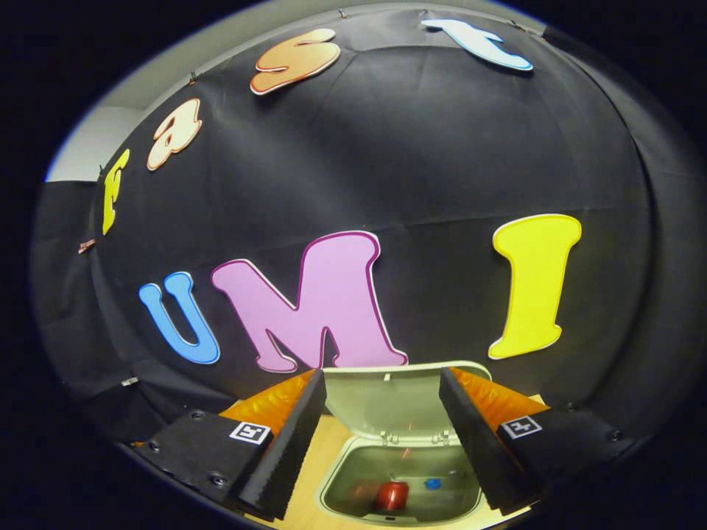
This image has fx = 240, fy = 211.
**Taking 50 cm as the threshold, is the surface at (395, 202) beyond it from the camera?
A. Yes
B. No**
B

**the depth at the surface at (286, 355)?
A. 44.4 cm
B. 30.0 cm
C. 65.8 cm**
A

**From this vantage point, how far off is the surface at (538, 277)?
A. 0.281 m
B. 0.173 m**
A

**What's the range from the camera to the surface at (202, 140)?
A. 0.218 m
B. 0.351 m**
B

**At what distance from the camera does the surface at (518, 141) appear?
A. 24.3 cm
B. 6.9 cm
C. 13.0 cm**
A

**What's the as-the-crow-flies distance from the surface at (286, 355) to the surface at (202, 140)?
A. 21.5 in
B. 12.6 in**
A

